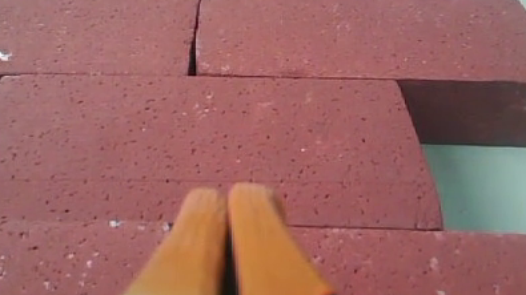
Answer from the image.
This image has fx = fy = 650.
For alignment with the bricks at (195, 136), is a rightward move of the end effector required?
no
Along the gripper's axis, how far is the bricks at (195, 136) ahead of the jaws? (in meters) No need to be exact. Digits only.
0.21
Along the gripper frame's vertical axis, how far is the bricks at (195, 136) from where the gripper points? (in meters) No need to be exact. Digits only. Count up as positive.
-0.09
